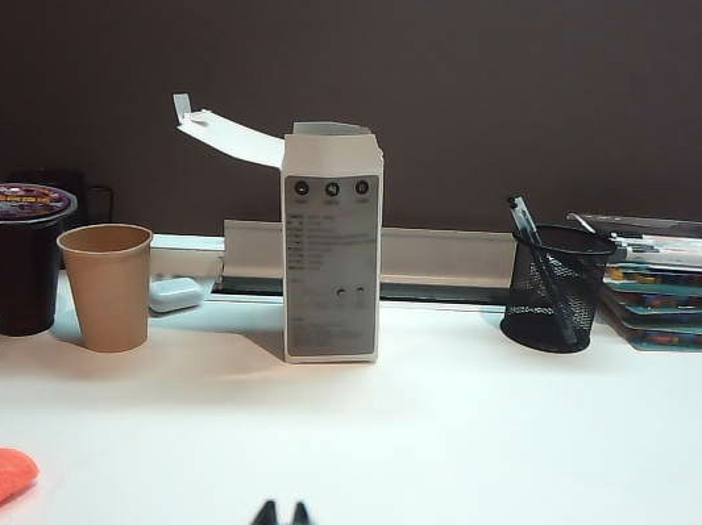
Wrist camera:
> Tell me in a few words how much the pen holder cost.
Can't tell from the photo.
> How far apart are the white carton at [331, 249] and the spot at pixel [112, 513] in real space, point to point?
23.7 cm
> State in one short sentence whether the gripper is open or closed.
Only the tips are visible, and they look slightly open, with a narrow gap between them.
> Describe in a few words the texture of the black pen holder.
Fine see-through mesh.
> Depth estimate for the white carton at [331, 249], please.
46.9 cm
